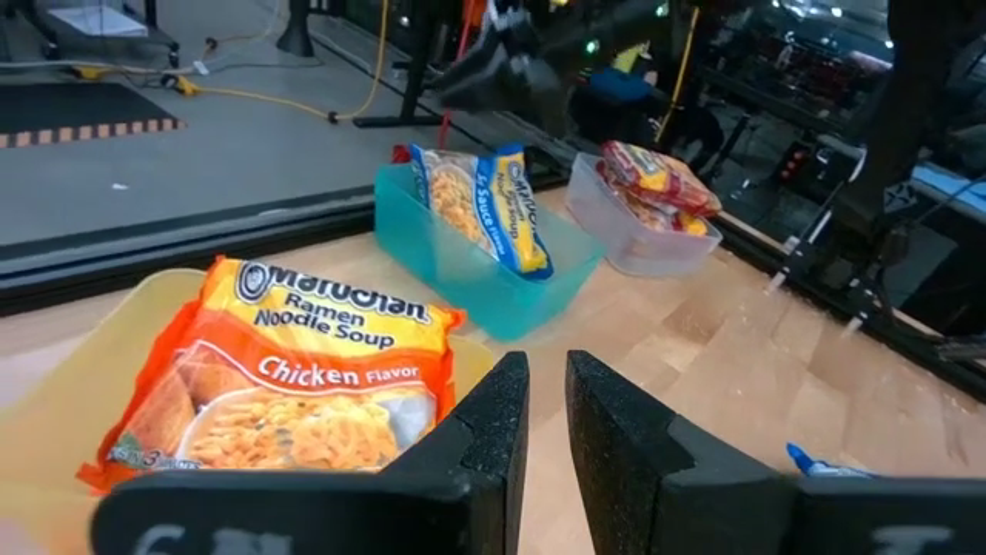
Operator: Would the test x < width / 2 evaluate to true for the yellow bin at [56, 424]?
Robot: yes
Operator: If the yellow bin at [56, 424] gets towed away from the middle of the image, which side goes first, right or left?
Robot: left
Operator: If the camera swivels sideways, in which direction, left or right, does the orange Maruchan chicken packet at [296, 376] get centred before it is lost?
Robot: left
